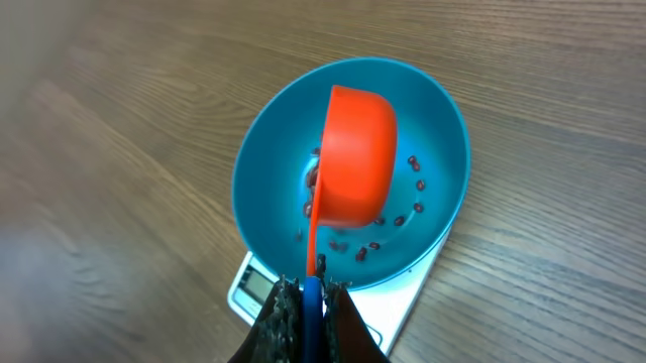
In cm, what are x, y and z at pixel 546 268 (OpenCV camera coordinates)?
(16.7, 6.6, 24.0)

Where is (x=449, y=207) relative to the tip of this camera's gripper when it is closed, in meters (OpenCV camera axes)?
(0.085, -0.017, 0.121)

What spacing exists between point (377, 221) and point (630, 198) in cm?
18.3

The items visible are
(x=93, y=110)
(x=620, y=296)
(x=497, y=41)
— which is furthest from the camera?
(x=93, y=110)

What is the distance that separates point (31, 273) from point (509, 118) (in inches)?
25.65

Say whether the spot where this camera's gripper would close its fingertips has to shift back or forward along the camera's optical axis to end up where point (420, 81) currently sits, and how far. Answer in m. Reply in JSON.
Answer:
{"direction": "forward", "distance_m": 0.125}

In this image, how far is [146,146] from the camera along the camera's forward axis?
478 millimetres

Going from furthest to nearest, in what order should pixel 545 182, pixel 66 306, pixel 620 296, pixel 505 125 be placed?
pixel 66 306, pixel 505 125, pixel 545 182, pixel 620 296

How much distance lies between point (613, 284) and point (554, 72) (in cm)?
18.1

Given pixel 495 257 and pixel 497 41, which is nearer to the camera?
pixel 495 257

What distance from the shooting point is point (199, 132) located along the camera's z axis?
0.443 meters

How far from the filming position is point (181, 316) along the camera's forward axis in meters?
0.349

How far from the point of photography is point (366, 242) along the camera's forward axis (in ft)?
0.842

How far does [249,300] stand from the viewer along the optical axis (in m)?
0.305

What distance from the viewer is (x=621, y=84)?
265 millimetres

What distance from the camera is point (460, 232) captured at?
272mm

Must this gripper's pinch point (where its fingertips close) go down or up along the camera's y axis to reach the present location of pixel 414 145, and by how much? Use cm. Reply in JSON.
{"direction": "up", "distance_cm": 6.3}

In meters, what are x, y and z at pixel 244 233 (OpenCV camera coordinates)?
(-0.053, 0.038, 0.231)

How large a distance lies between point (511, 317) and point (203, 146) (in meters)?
0.379

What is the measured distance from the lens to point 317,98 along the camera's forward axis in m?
0.273

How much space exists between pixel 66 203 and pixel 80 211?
4.7cm

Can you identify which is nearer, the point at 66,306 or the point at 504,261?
the point at 504,261

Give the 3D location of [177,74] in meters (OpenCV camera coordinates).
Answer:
(-0.226, -0.167, 0.514)

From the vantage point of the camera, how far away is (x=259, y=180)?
271 millimetres

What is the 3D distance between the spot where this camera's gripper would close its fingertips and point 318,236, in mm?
180

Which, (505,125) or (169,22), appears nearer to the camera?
(505,125)

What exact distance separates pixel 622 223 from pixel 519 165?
7.7cm
